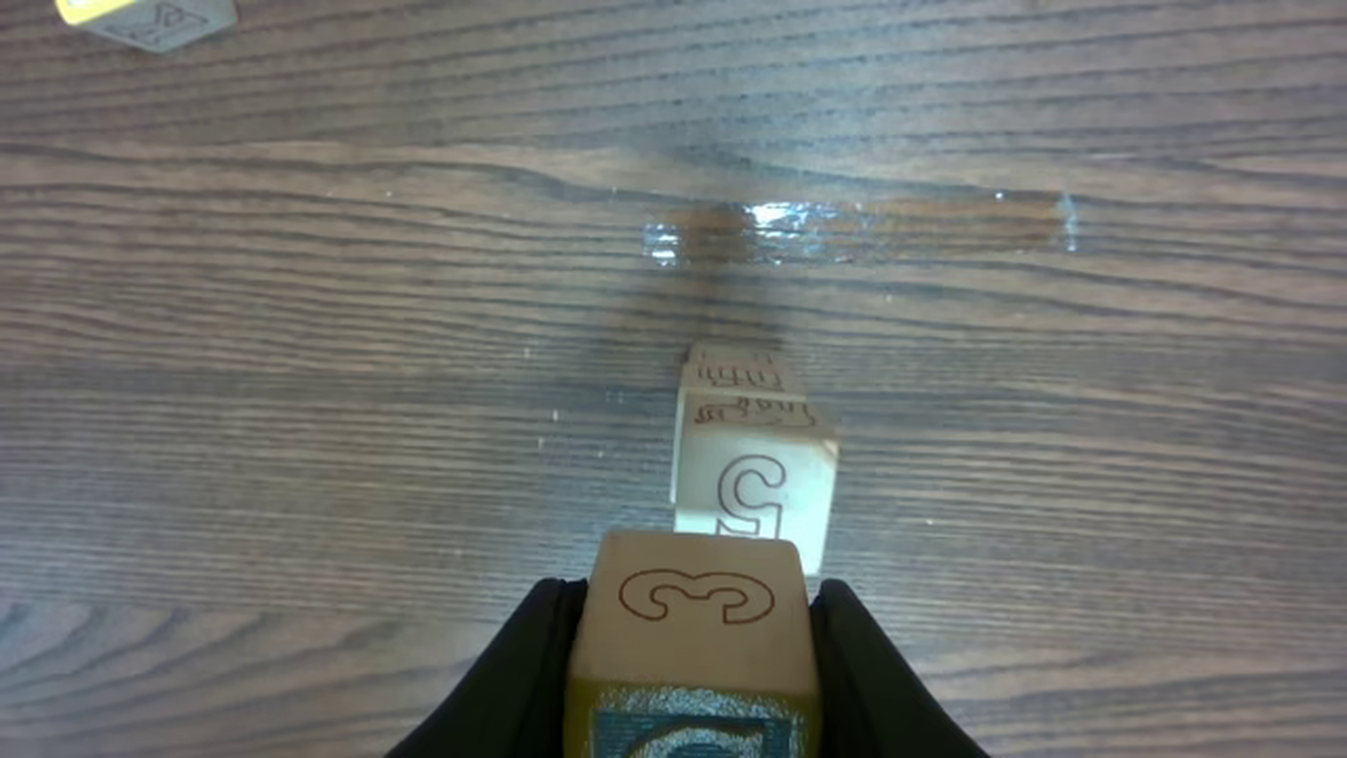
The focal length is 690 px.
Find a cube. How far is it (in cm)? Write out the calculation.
Location: (695, 674)
Endpoints: (573, 645), (811, 645)
Apparent span = 811 - 573 = 238 px
Physical span ≈ 2.8 cm
Depth = focal length * physical span / apparent span = 690 * 2.8 / 238 = 8.1 cm
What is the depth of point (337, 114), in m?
0.209
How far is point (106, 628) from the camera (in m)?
0.253
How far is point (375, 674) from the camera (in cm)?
25.2
